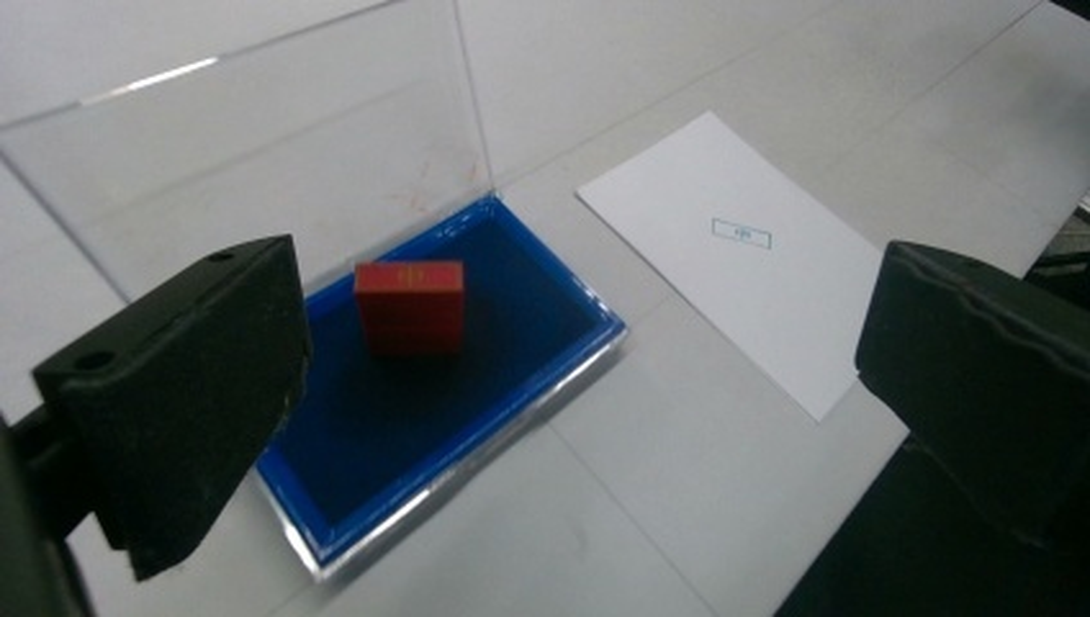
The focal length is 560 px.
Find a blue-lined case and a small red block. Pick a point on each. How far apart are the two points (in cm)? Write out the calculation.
Blue-lined case: pixel (443, 397), depth: about 19.4 cm
Small red block: pixel (412, 307), depth: about 17.8 cm
Difference in the image plane: about 3.2 cm
Depth difference = 19.4 - 17.8 = 1.6 cm
Distance = sqrt(difference in the image plane^2 + depth difference^2) = sqrt(3.2^2 + 1.6^2) = 3.6 cm
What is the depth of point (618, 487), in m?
0.20
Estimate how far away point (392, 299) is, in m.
0.17
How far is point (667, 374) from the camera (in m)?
0.23
